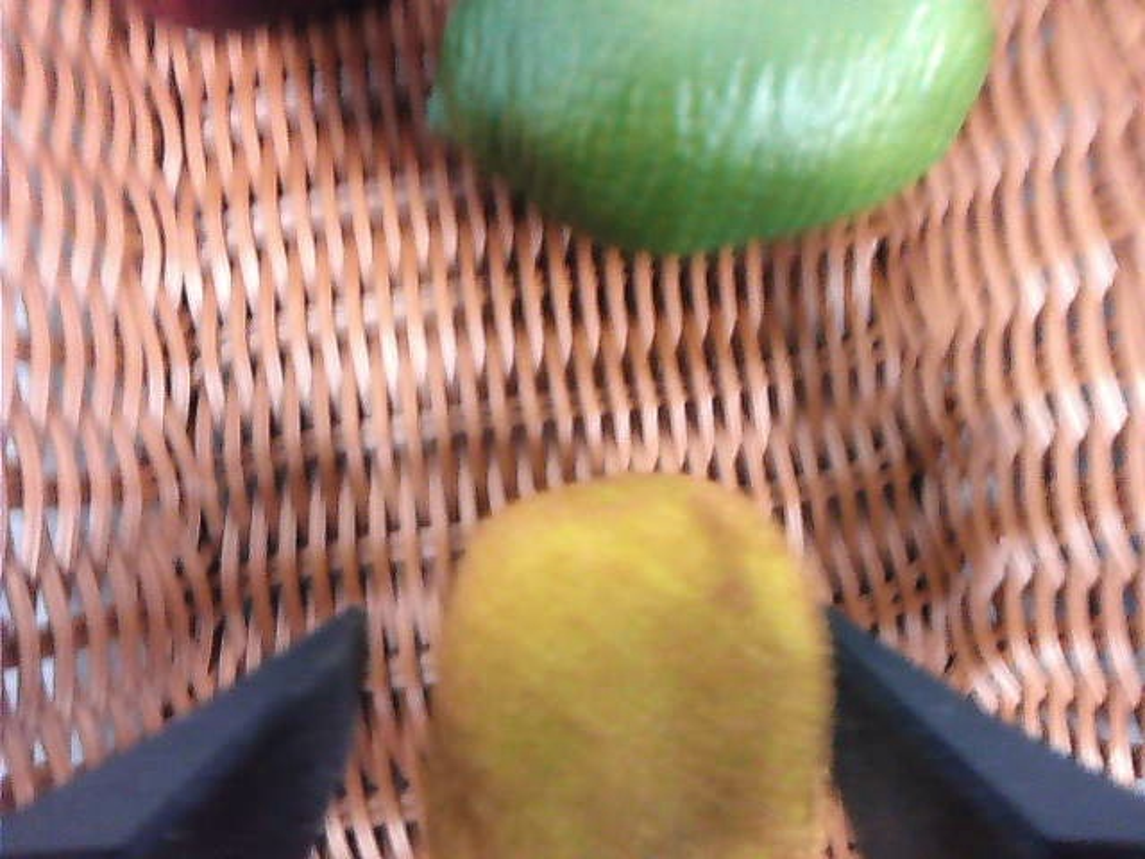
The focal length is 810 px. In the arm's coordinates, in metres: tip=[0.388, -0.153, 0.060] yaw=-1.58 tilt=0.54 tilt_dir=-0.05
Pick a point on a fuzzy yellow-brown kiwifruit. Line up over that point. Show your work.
Fuzzy yellow-brown kiwifruit: at (628, 663)
Where the gripper would land: (592, 625)
Gap right in the picture ≈ 0.003 m
Gap up in the picture ≈ -0.003 m
Picture right, in the arm's axes = (cos(yaw), sin(yaw)) = (cos(-1.58), sin(-1.58)) = (-0.009, -1.000)
Picture up, in the arm's axes = (-sin(yaw), cos(yaw)) = (1.000, -0.009)
Move = gap right × picture right + gap up × picture up = 0.003 × (-0.009, -1.000) + (-0.003) × (1.000, -0.009) = (-0.003, -0.003) m
Goal = tip + move = (0.388, -0.153) + (-0.003, -0.003) = (0.385, -0.156) m
Distance to move = √((-0.003)² + (-0.003)²) = 0.004 m
Lined up before the move (within 0.02 m)? 0.004 < 0.02, so yes
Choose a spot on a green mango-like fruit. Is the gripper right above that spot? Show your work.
Green mango-like fruit: at (716, 110)
Where the gripper would land: (592, 625)
Gap right in the picture ≈ 0.016 m
Gap up in the picture ≈ 0.067 m
Picture right, in the arm's axes = (cos(yaw), sin(yaw)) = (cos(-1.58), sin(-1.58)) = (-0.009, -1.000)
Picture up, in the arm's axes = (-sin(yaw), cos(yaw)) = (1.000, -0.009)
Move = gap right × picture right + gap up × picture up = 0.016 × (-0.009, -1.000) + 0.067 × (1.000, -0.009) = (0.067, -0.017) m
Goal = tip + move = (0.388, -0.153) + (0.067, -0.017) = (0.455, -0.170) m
Distance to move = √(0.067² + (-0.017)²) = 0.069 m
Lined up (within 0.02 m)? 0.069 ≥ 0.02, so no
